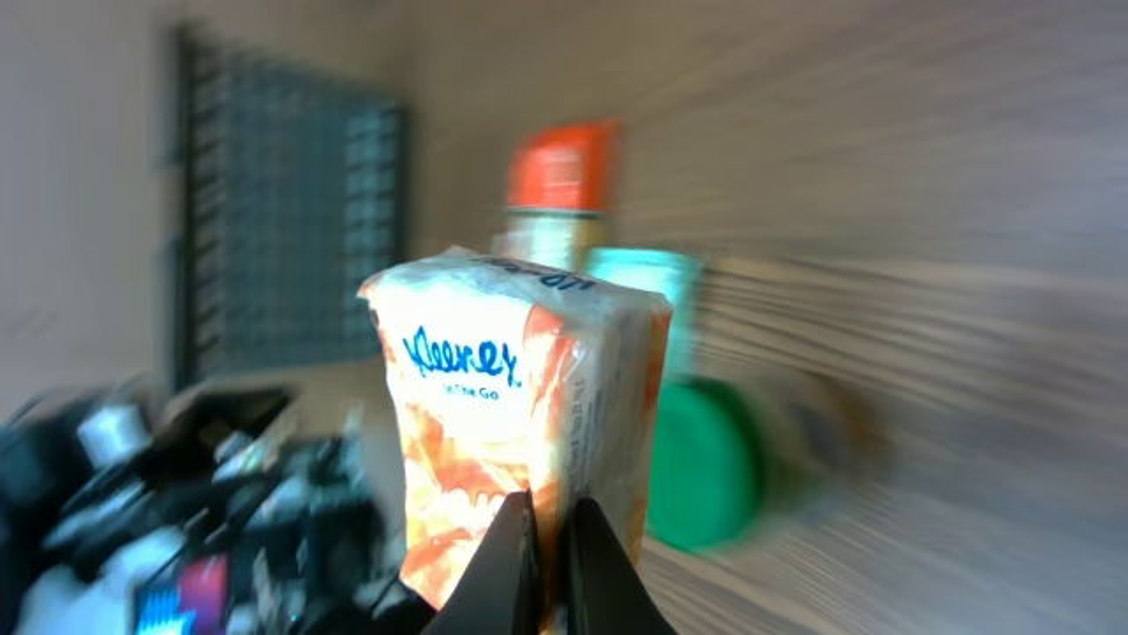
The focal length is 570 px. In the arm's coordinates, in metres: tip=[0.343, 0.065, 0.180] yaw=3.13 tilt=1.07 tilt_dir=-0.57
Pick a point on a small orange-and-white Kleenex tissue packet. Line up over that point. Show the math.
Small orange-and-white Kleenex tissue packet: at (526, 344)
Going straight down, the gripper lands at: (643, 508)
Gap right in the image ~ 0.006 m (measured parallel to the ground, though from here the point appears left of the landing spot)
Gap up in the image ~ 0.030 m
Image right, in the arm's axes = (cos(yaw), sin(yaw)) = (cos(3.13), sin(3.13)) = (-1.000, 0.012)
Image up, in the arm's axes = (-sin(yaw), cos(yaw)) = (-0.012, -1.000)
Move = gap right * image right + gap up * image up = 0.006 * (-1.000, 0.012) + 0.030 * (-0.012, -1.000) = (-0.006, -0.030) m
Target = tip + move = (0.343, 0.065) + (-0.006, -0.030) = (0.337, 0.035) m
Length of the move = sqrt((-0.006)**2 + (-0.030)**2) = 0.031 m
Lined up to begin with (within 0.02 m)? 0.031 >= 0.02, so no
